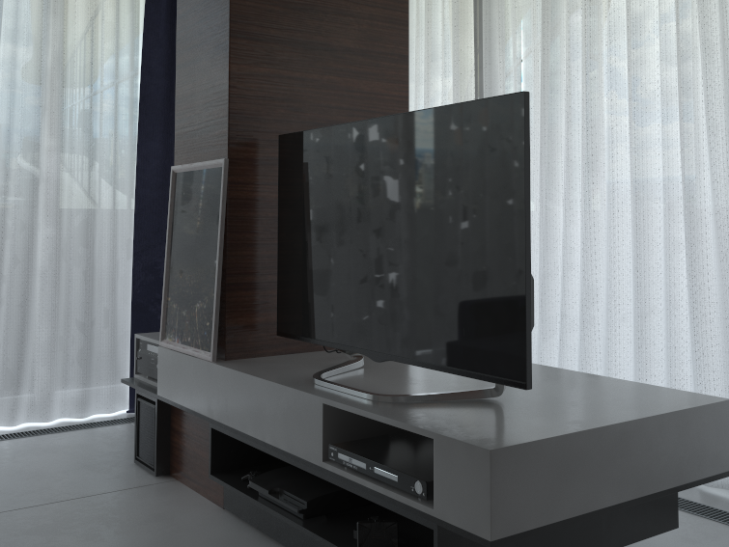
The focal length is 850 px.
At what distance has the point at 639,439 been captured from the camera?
82.3 inches

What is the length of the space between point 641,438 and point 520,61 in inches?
88.4

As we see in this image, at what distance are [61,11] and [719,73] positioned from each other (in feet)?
10.4

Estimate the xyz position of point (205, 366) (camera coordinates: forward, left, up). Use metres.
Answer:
(3.04, 0.55, -0.31)

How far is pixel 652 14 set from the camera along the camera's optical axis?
3.28 m

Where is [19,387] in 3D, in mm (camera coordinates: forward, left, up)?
(4264, 1645, -534)

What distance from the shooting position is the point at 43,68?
420 centimetres

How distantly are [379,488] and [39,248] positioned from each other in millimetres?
2767

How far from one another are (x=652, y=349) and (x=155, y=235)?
2.61m

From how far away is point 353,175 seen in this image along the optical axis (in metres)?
2.60

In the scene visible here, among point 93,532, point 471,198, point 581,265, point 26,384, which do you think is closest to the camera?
point 471,198

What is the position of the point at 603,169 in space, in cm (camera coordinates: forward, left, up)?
(352, -101, 44)

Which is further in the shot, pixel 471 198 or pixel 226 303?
pixel 226 303

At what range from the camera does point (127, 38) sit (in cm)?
447

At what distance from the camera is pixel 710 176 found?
3099 millimetres

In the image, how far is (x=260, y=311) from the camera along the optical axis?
310 cm

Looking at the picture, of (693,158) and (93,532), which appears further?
(693,158)

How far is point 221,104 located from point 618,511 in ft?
6.08

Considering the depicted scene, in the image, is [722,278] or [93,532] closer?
[93,532]

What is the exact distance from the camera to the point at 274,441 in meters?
2.62

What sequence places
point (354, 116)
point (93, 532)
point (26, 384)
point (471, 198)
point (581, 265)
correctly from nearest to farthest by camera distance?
point (471, 198)
point (93, 532)
point (354, 116)
point (581, 265)
point (26, 384)

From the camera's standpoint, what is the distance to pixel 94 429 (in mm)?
4246

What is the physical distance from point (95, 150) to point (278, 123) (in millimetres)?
1654
